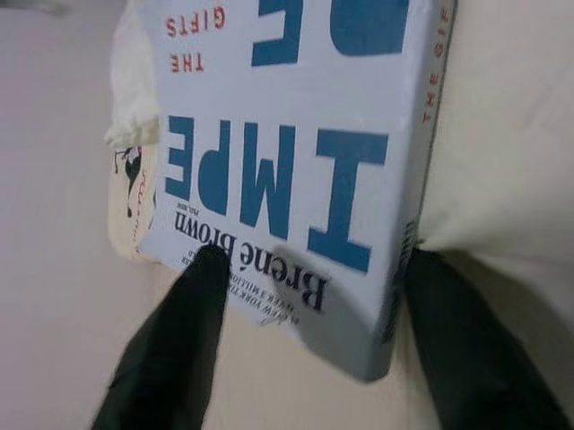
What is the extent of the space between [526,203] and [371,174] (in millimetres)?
33

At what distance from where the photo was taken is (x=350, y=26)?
0.304ft

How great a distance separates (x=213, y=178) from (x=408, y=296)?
9.0 centimetres

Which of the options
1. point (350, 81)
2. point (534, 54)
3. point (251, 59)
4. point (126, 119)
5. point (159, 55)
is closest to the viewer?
point (534, 54)

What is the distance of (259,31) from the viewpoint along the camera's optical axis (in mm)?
117

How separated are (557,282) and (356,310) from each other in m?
0.045

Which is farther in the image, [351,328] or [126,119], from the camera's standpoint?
[126,119]

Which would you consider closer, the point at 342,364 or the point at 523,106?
the point at 523,106

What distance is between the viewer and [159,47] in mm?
167

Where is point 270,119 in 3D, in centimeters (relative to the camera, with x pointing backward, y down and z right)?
(-11.7, -3.1, -0.7)

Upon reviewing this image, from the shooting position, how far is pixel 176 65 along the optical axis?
161 mm

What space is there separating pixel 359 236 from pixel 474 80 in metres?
0.044

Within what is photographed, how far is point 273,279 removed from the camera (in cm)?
12.3

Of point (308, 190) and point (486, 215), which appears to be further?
point (308, 190)

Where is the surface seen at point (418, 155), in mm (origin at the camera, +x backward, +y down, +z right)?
(-87, -14, 30)

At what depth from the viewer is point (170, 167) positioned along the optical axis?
6.86 inches

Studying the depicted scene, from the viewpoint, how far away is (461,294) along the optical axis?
0.241 ft

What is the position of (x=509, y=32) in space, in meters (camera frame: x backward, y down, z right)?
(-0.073, -0.037, 0.044)

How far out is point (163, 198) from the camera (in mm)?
183

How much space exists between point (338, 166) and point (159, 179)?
118mm

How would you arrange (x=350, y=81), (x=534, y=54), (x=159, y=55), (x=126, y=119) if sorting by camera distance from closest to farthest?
(x=534, y=54), (x=350, y=81), (x=159, y=55), (x=126, y=119)

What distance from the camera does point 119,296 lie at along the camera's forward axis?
0.805 m
